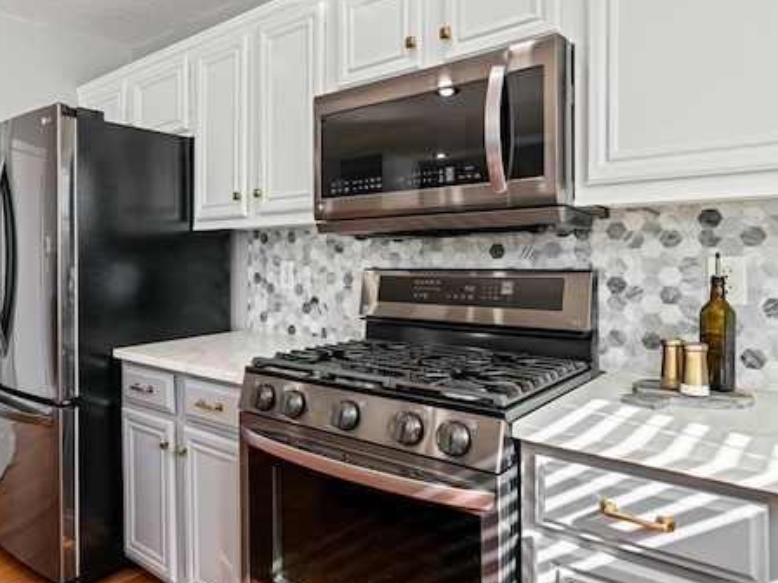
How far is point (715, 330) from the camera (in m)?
1.547
